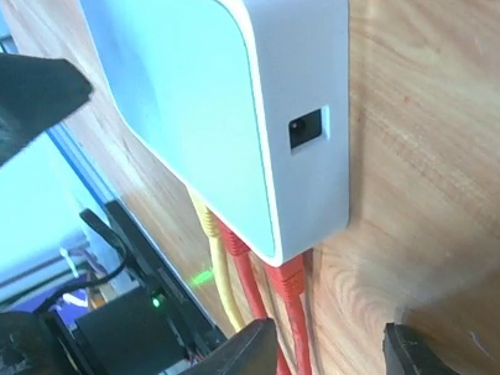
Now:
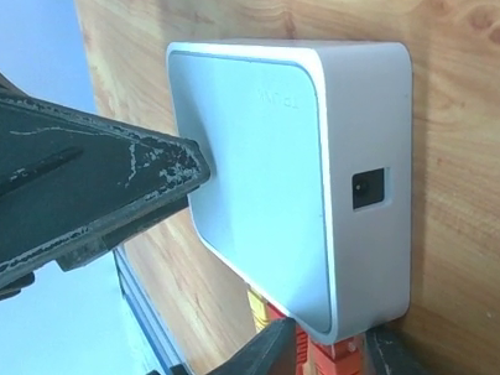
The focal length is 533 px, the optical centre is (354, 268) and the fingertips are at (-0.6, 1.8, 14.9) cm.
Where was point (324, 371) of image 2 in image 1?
[270, 273]
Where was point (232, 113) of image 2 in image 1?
[148, 24]
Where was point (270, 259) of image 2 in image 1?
[208, 175]
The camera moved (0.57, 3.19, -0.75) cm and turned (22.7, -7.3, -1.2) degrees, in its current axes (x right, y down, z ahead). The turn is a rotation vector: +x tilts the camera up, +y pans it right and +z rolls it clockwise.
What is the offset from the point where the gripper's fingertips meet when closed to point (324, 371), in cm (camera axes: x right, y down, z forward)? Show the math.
Match in image 1: (270, 273)
Lens distortion: small
Without the rotation = (270, 273) rotated by (-22.7, 7.3, 1.2) degrees = (333, 494)
Shift in y = 494 − 371 = 123 px
Pixels from centre = 494 − 268 = 226 px
Depth = (focal length × move down − pixels from centre × move ahead) ÷ shift = (533 × 3.19 − 226 × (-0.75)) ÷ 123 = (1700.27 − (-169.5)) ÷ 123 = 1869.77 ÷ 123 = 15.2 cm
Right of the camera = (x − centre x) × depth ÷ focal length = (324 − 354) × 15.2 ÷ 533 = -0.9 cm
Down from the camera = (y − centre y) × depth ÷ focal length = (371 − 268) × 15.2 ÷ 533 = 2.9 cm
Offset = (right, down, depth) − fingertips = (-0.9, 2.9, 15.2) − (-0.6, 1.8, 14.9) = (-0.3, 1.1, 0.3) cm
Is that point where the fingertips would close? yes
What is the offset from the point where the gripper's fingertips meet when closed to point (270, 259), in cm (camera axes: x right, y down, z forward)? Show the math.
Match in image 1: (208, 175)
Lens distortion: small
Without the rotation = (208, 175) rotated by (-22.7, 7.3, 1.2) degrees = (278, 387)
Shift in y = 387 − 259 = 128 px
Pixels from centre = 387 − 268 = 119 px
Depth = (focal length × move down − pixels from centre × move ahead) ÷ shift = (533 × 3.19 − 119 × (-0.75)) ÷ 128 = (1700.27 − (-89.25)) ÷ 128 = 1789.52 ÷ 128 = 14.0 cm
Right of the camera = (x − centre x) × depth ÷ focal length = (270 − 354) × 14.0 ÷ 533 = -2.2 cm
Down from the camera = (y − centre y) × depth ÷ focal length = (259 − 268) × 14.0 ÷ 533 = -0.2 cm
Offset = (right, down, depth) − fingertips = (-2.2, -0.2, 14.0) − (-0.6, 1.8, 14.9) = (-1.6, -2.0, -0.9) cm
Is that point where the fingertips would close? no
